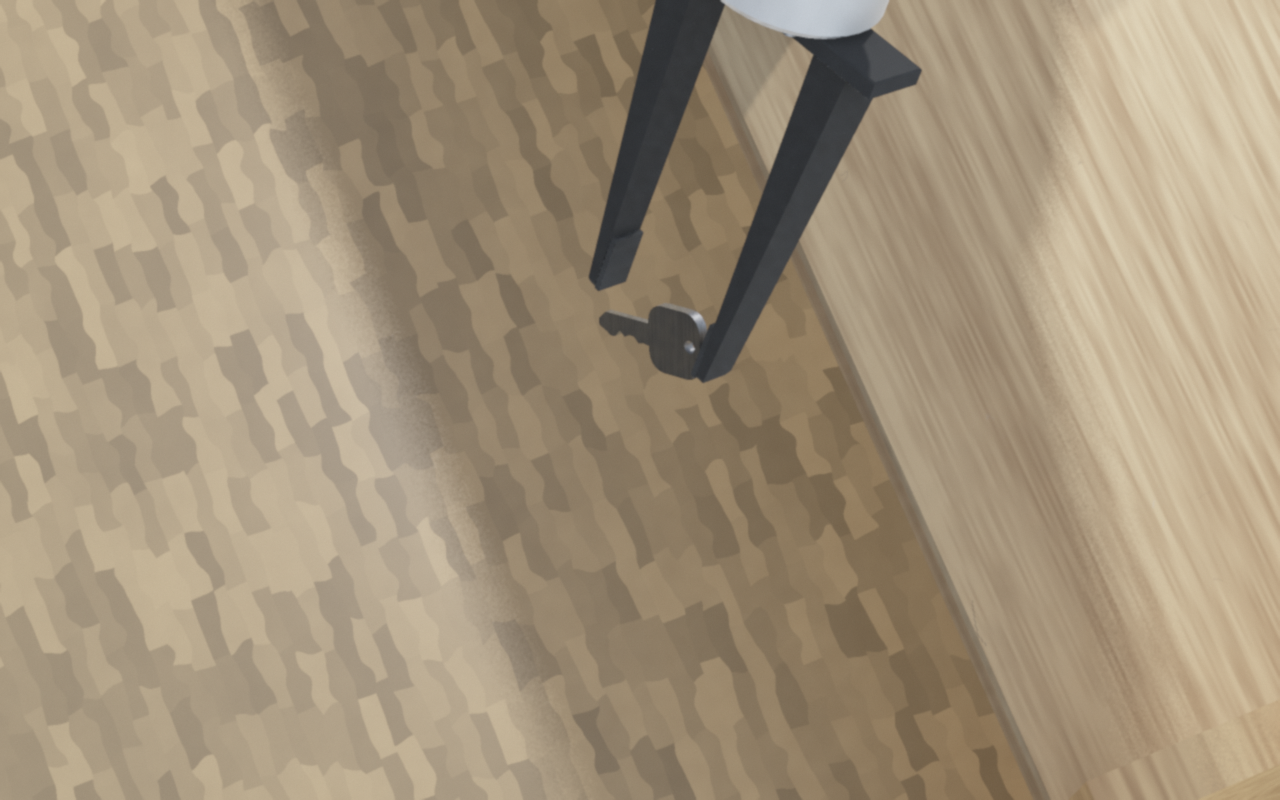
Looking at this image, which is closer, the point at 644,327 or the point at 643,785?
the point at 644,327

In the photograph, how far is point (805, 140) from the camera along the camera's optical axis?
94.1 cm

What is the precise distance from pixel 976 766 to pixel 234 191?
0.577 m

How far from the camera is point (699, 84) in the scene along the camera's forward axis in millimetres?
2097

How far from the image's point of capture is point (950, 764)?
199.4cm

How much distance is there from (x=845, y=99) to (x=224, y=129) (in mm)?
1206

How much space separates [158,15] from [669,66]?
1188 mm

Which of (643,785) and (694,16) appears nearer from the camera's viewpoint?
(694,16)

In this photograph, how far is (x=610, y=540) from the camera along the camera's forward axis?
2.028 meters

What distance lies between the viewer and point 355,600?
2.020m

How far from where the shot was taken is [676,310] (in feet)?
3.304

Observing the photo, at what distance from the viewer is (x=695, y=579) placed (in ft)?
6.634

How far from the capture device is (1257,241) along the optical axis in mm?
1340

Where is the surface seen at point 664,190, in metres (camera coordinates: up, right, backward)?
(0.130, 0.015, -2.081)

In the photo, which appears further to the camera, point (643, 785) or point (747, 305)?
point (643, 785)

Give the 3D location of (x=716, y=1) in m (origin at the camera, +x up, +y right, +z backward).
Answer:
(0.115, 0.022, -0.968)

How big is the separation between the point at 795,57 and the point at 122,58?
842 millimetres

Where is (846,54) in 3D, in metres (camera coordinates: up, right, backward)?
(0.095, 0.057, -0.922)

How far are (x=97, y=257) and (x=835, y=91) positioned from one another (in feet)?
3.968

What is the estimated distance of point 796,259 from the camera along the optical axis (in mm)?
1354

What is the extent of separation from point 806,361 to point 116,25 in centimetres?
48.4
